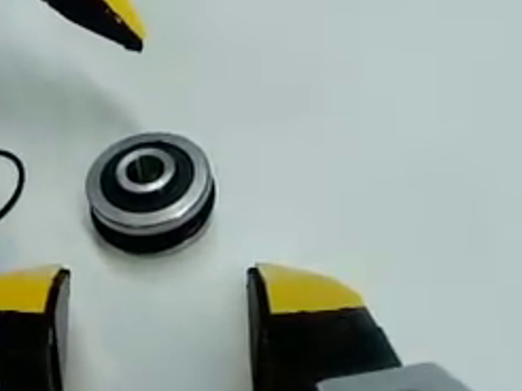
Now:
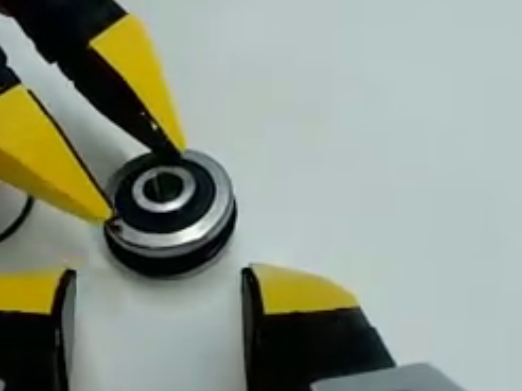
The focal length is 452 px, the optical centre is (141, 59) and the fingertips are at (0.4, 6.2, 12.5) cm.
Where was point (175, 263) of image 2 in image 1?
[158, 240]
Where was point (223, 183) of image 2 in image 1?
[202, 164]
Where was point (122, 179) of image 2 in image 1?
[106, 162]
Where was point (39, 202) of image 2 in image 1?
[29, 184]
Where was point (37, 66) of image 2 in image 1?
[18, 45]
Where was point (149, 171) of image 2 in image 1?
[132, 153]
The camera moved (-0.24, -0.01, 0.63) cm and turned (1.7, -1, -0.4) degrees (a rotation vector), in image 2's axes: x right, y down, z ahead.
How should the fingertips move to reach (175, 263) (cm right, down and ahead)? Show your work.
In image 1: (158, 240)
Lens distortion: significant, but it mostly cancels in the depth
Corrected for the turn = (158, 240) rotated by (-1.7, 1, 0.4) degrees = (165, 256)
Parallax in x = 165 - 175 = -10 px
Pixels from centre = 165 - 141 = 24 px
Depth = (focal length * move right - pixels from centre * move ahead) / parallax = (452 * (-0.24) - 24 * 0.63) / (-10) = (-108.48 - 15.12) / (-10) = -123.6 / (-10) = 12.4 cm
Right of the camera: about 1.0 cm
Down from the camera: about 6.0 cm
From the fingertips = (right, down, depth) - fingertips = (1.0, 6.0, 12.4) - (0.4, 6.2, 12.5) = (0.6, -0.2, -0.1) cm
Between the fingers? yes
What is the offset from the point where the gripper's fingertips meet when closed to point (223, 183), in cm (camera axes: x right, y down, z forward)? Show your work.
In image 1: (202, 164)
Lens distortion: too large to triangulate
Depth: about 13.3 cm
Right of the camera: about 2.5 cm
Down from the camera: about 3.8 cm
From the fingertips = (right, down, depth) - fingertips = (2.5, 3.8, 13.3) - (0.4, 6.2, 12.5) = (2.1, -2.4, 0.8) cm
Between the fingers? no
